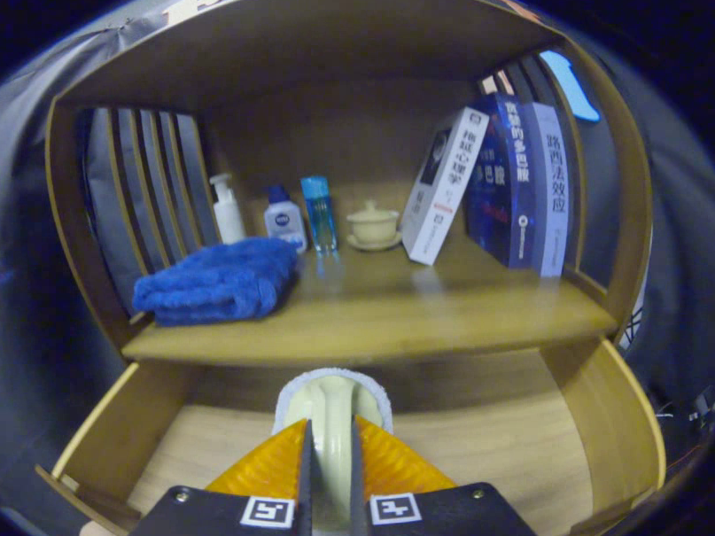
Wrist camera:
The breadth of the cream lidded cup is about 7 cm.
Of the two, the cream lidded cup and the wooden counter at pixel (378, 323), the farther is the cream lidded cup.
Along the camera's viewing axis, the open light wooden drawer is 19 cm out.
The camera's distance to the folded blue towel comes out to 28 cm.
